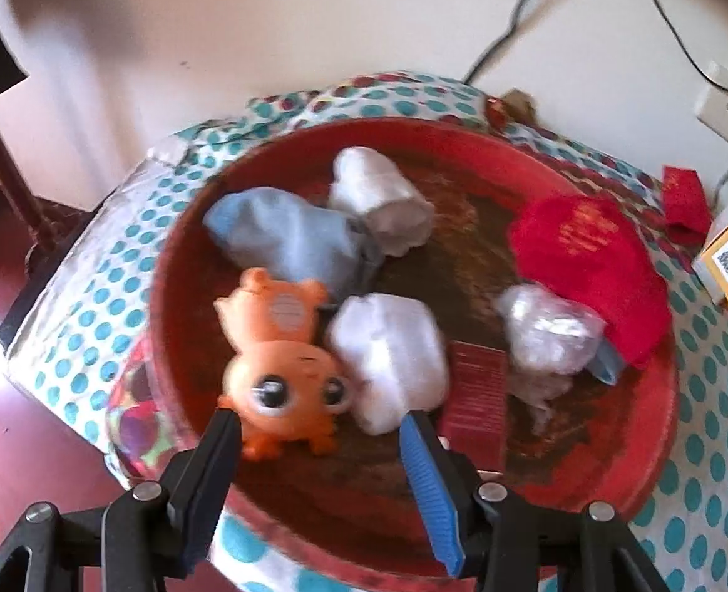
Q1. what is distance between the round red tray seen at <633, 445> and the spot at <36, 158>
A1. 1492 mm

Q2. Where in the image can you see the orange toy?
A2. <279, 376>

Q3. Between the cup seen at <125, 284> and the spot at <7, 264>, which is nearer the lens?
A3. I'd need a view that shows the cup, and this one doesn't.

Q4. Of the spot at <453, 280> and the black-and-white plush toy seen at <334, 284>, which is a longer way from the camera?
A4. I'd need a view that shows the black-and-white plush toy, and this one doesn't.

